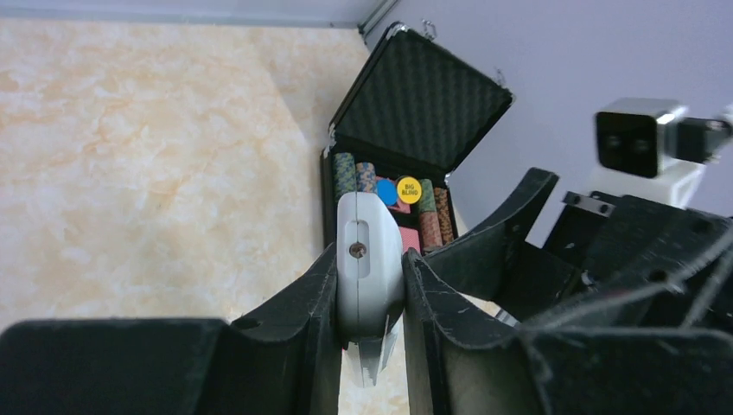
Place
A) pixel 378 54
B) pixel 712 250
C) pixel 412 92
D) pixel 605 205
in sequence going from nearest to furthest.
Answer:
pixel 712 250 < pixel 605 205 < pixel 378 54 < pixel 412 92

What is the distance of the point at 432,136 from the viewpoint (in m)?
0.708

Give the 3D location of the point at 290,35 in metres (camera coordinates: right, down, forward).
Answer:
(-0.156, -0.327, 0.709)

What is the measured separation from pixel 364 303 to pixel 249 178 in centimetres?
47.5

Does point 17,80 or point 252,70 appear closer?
point 17,80

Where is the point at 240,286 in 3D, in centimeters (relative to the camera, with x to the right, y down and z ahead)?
(-17.0, 10.2, 48.0)

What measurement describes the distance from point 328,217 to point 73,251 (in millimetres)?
315

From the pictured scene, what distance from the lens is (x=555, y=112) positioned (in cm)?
70.3

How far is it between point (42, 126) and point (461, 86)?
57.8 centimetres

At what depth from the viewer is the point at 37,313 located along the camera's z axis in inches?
13.90

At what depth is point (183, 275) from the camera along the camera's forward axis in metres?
0.443

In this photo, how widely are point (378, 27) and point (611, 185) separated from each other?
78.8 centimetres

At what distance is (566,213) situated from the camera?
257 millimetres

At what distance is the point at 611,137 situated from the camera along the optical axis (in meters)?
0.231

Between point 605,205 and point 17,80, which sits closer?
point 605,205

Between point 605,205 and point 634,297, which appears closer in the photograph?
point 634,297

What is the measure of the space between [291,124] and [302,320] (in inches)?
23.25

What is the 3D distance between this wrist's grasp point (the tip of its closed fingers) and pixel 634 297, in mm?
122

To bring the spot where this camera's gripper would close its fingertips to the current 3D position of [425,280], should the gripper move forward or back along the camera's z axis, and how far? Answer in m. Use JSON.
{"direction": "back", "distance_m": 0.045}

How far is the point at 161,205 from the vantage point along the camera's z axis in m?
0.455

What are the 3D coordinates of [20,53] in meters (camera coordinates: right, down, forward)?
(-0.400, -0.175, 0.420)

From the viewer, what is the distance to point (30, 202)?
0.378 m

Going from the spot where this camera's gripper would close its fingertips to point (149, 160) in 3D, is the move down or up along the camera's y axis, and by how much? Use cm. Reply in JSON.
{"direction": "up", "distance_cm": 7.9}

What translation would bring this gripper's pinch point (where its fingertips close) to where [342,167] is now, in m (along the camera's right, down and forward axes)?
(-0.048, -0.085, 0.459)

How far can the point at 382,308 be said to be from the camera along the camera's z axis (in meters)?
0.110

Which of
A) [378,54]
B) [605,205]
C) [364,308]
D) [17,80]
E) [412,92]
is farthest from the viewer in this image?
[412,92]

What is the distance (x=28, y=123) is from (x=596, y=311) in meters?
0.547
